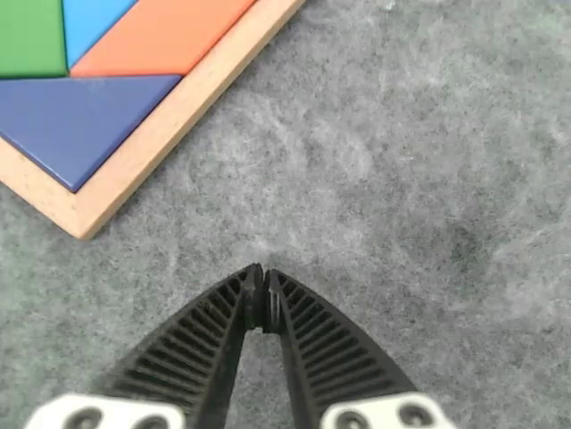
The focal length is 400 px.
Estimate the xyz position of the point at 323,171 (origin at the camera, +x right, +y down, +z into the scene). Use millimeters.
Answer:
(11, -16, 143)

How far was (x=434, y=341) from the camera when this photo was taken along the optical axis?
0.145 m

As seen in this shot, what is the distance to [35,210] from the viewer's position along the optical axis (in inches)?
4.95

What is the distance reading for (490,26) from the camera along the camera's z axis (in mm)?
162

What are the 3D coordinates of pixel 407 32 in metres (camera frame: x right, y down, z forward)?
(0.043, -0.069, 0.154)

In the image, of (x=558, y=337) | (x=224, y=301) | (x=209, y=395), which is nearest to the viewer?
(x=209, y=395)

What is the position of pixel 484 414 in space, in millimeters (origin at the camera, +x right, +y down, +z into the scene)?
(69, 72, 146)

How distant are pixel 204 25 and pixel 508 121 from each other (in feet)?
0.393

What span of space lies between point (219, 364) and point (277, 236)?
5.6 cm

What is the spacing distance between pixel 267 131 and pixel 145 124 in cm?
4.0

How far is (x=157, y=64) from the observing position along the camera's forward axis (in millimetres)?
126

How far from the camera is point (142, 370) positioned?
0.276 feet

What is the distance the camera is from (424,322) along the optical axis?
145mm

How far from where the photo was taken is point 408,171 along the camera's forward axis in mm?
150

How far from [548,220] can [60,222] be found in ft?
0.567

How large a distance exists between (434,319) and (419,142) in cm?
6.5

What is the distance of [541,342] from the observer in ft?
0.501

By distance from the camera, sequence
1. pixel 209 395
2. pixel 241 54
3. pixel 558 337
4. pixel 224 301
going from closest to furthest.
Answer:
pixel 209 395 → pixel 224 301 → pixel 241 54 → pixel 558 337

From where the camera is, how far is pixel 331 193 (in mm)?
143

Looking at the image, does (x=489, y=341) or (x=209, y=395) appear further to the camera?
(x=489, y=341)

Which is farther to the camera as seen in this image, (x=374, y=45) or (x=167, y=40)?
(x=374, y=45)
